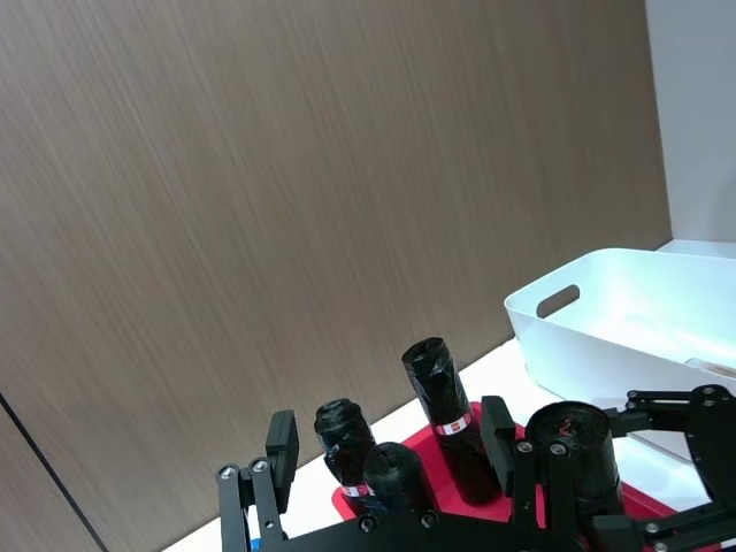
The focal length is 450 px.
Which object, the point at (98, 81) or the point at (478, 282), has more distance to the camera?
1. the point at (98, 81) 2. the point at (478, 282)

2

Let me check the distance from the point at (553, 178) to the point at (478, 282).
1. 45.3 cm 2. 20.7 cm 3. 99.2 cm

2

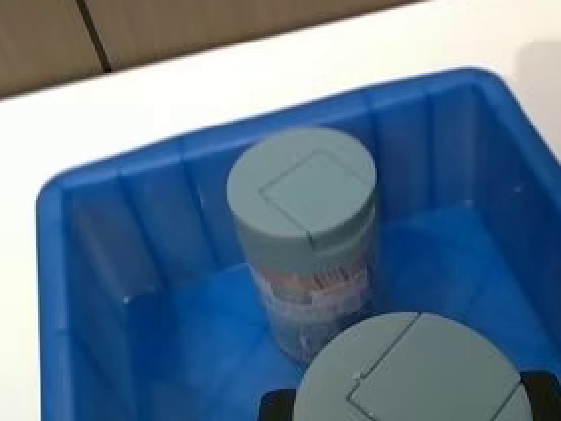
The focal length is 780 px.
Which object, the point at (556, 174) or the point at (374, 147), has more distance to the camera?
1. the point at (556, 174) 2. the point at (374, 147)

2

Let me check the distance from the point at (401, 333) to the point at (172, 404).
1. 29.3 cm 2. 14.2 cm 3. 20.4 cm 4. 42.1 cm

2

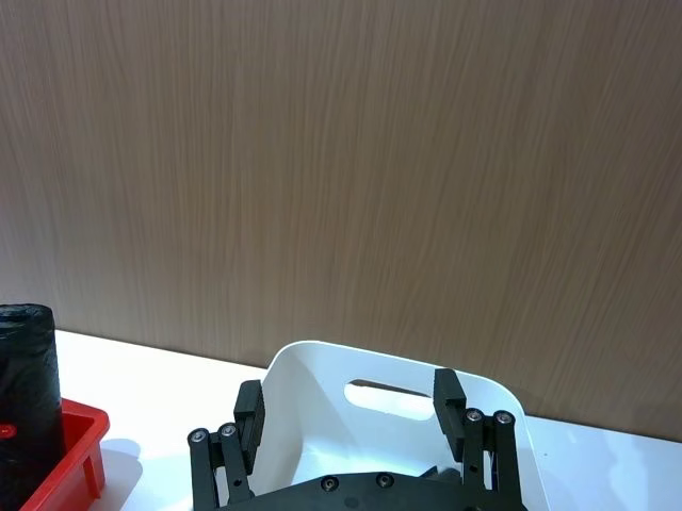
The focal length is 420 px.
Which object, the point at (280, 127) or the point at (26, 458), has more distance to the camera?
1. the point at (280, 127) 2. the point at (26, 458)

1

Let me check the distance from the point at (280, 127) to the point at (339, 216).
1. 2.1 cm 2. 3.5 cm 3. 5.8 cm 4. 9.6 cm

4

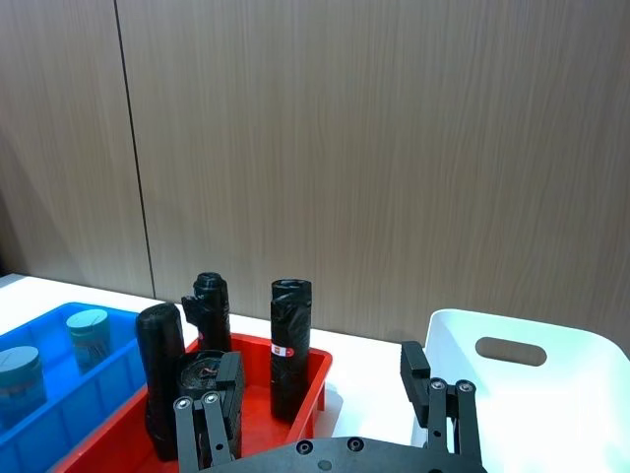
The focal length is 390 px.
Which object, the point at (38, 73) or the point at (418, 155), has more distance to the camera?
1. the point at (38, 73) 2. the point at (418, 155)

1

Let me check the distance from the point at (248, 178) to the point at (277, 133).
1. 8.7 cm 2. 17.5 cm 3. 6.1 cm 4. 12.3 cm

1

